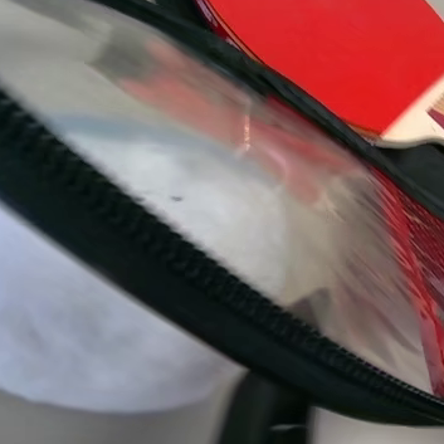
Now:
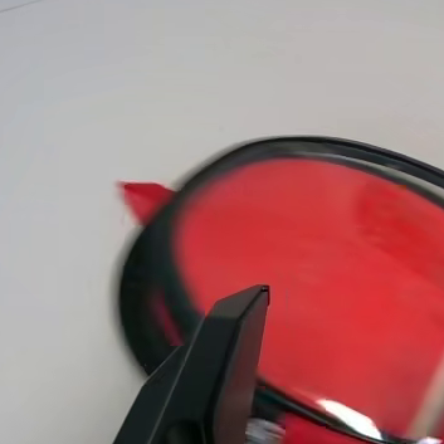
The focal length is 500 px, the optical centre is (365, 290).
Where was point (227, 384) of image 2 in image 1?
on the gripper
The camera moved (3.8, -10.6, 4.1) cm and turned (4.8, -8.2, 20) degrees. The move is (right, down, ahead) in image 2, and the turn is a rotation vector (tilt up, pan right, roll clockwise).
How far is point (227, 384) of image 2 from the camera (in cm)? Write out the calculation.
Same point in image 1: it moves with the camera, so can't triangulate
Depth by eye ~ 8.8 cm
